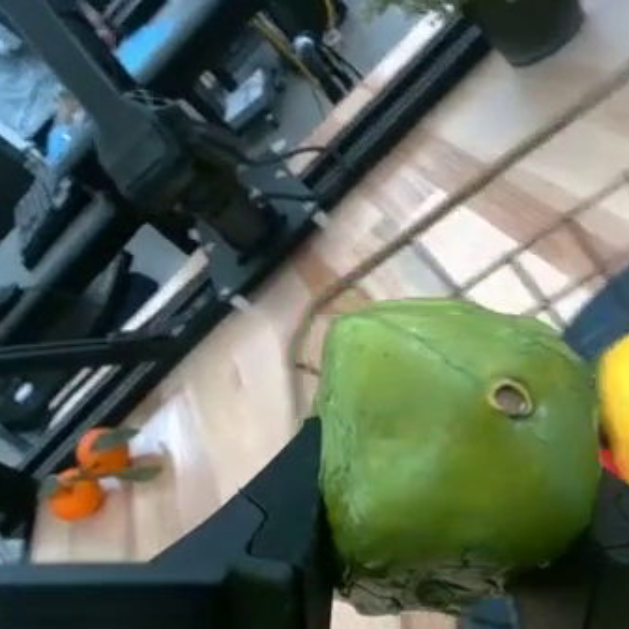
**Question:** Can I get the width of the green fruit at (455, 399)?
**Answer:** 3.3cm

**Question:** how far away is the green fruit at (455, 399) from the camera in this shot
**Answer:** 6.9cm

